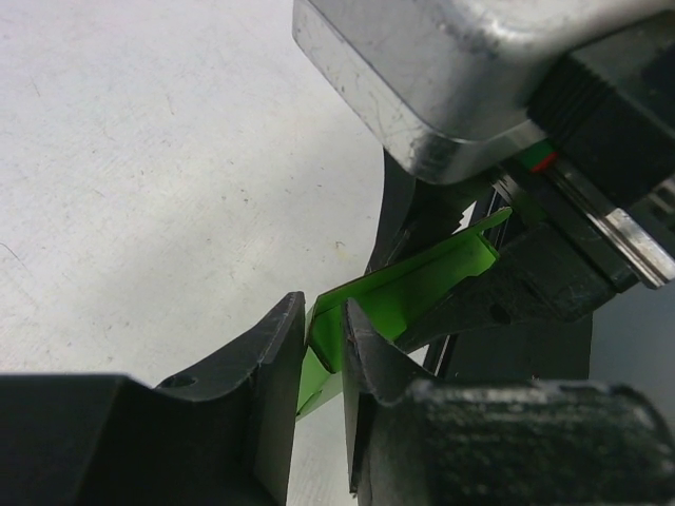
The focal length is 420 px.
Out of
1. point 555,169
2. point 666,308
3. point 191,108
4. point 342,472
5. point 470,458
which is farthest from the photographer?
point 666,308

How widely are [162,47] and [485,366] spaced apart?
41.4 centimetres

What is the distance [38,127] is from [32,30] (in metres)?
0.109

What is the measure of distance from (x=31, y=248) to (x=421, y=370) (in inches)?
11.25

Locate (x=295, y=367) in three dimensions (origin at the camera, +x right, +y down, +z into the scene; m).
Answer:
(-0.011, 0.032, 0.119)

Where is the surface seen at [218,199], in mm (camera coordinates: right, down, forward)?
(-94, -47, 334)

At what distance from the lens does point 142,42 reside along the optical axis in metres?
0.386

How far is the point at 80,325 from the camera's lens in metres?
0.257

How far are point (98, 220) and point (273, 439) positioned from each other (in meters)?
0.268

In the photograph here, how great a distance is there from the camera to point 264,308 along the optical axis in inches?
11.98

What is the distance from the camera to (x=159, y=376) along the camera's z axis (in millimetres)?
259

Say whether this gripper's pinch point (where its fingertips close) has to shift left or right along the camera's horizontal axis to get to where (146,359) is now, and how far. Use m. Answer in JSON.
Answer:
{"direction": "left", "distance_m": 0.115}

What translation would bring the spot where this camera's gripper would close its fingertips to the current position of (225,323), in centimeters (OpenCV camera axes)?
(-7.2, 2.8, 14.0)

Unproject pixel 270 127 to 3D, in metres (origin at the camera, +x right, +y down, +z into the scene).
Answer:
(-0.061, -0.123, 0.391)

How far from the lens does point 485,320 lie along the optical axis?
0.136 m

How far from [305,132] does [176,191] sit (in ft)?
0.466

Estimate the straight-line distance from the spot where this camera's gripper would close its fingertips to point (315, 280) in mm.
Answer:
181

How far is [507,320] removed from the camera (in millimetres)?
128

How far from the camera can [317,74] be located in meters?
0.452

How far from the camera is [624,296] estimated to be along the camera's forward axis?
0.456 metres

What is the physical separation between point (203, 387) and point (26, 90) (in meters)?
0.367

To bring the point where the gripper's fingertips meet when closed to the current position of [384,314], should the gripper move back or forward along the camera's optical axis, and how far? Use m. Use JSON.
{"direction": "forward", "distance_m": 0.027}

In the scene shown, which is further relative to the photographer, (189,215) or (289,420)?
(189,215)

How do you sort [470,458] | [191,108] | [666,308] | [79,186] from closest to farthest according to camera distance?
[470,458]
[79,186]
[191,108]
[666,308]

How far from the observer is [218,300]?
295 millimetres

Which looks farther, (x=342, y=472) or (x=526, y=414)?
(x=342, y=472)

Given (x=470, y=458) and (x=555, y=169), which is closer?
(x=470, y=458)
